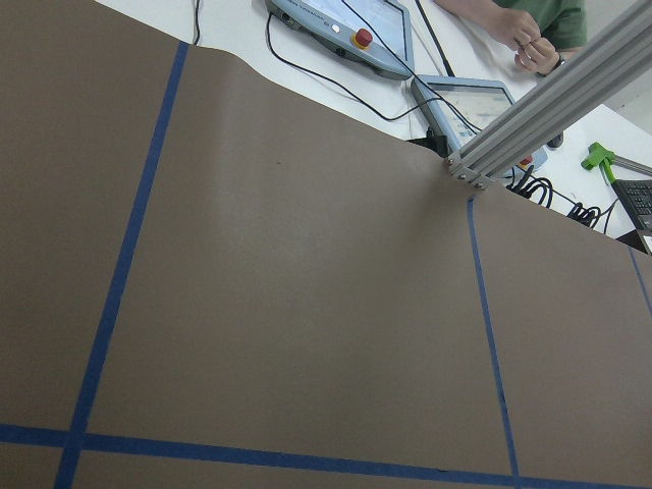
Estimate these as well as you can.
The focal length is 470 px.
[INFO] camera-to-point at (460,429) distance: 45.8 cm
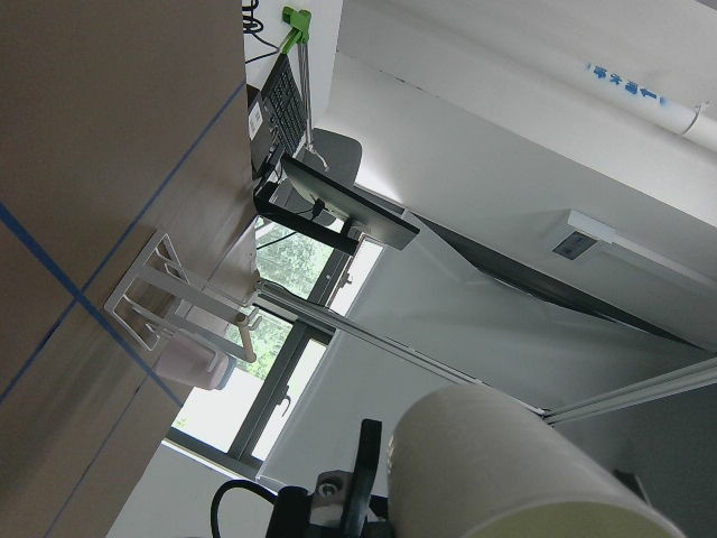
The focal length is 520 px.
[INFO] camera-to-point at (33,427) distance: 64.8 cm
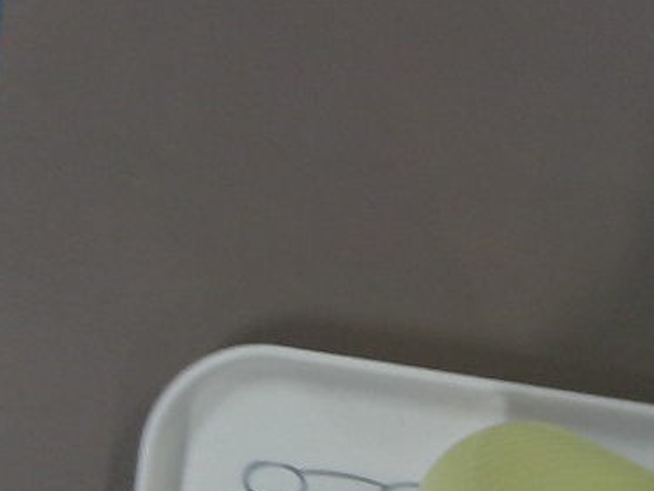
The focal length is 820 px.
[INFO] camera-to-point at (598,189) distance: 24.8 cm
